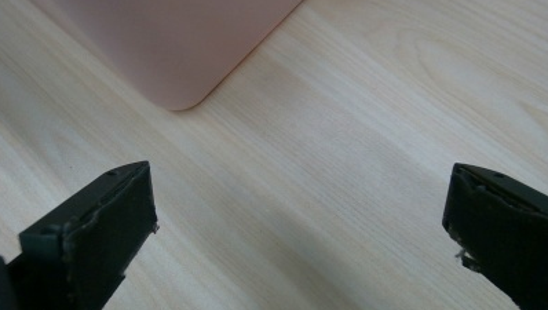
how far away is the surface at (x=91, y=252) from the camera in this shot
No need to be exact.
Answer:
~6 centimeters
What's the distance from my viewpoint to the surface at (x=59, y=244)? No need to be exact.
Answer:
~5 centimeters
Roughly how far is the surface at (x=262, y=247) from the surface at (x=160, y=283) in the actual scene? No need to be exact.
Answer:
~5 centimeters
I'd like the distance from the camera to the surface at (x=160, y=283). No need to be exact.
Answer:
~15 centimeters
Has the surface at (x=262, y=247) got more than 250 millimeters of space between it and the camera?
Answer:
no
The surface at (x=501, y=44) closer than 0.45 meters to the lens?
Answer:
yes
